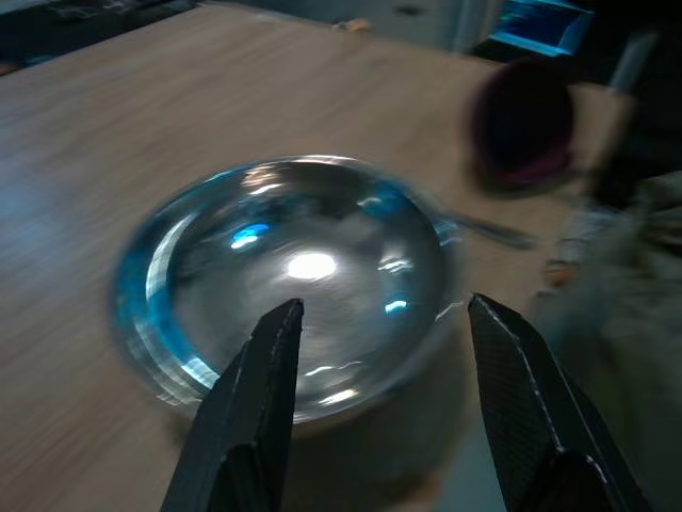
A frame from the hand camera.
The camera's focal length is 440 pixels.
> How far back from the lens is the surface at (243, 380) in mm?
Depth: 76 millimeters.
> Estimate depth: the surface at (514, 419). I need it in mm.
About 78 millimeters from the camera.
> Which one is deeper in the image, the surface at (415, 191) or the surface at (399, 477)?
I think the surface at (415, 191).
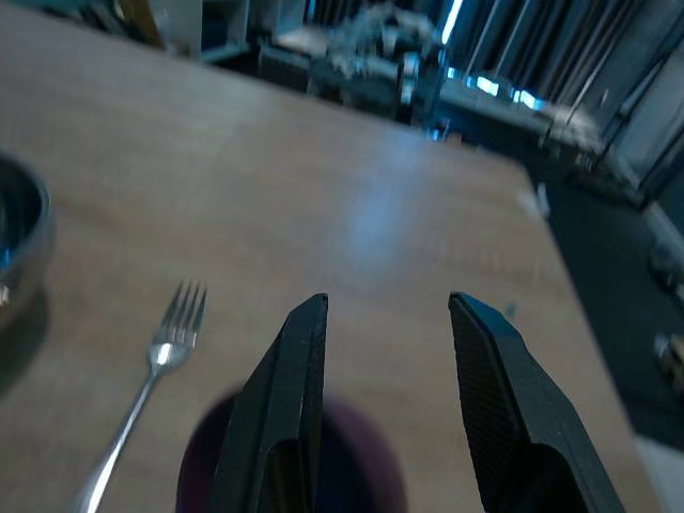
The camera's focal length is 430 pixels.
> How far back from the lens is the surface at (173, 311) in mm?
Depth: 278 millimeters.
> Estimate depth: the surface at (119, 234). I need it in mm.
About 324 millimeters from the camera.
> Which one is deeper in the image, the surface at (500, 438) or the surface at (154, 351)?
I think the surface at (154, 351).
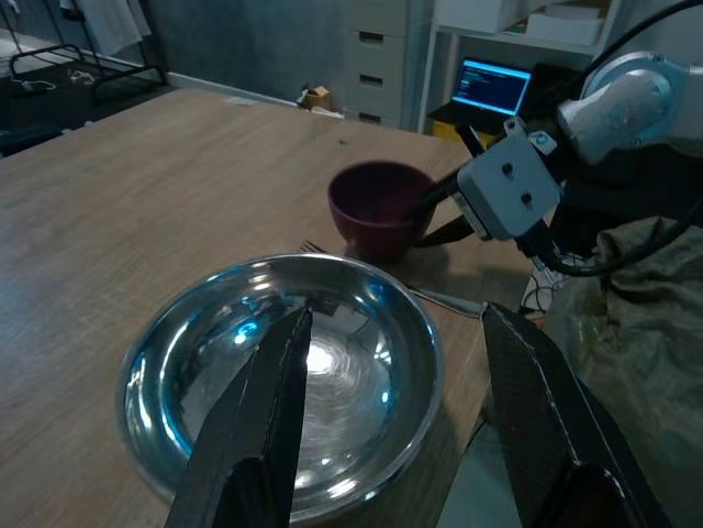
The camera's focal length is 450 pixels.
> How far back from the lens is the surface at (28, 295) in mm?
Depth: 379 millimeters.
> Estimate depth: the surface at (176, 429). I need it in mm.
About 240 millimeters from the camera.
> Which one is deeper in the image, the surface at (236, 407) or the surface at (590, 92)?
I think the surface at (590, 92).
